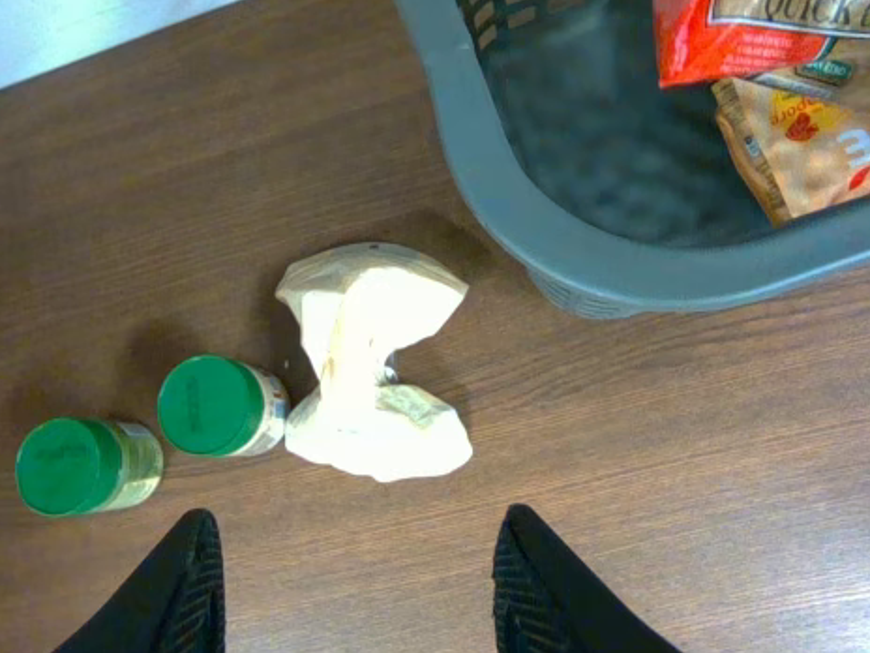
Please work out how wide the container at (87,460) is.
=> 6.3 centimetres
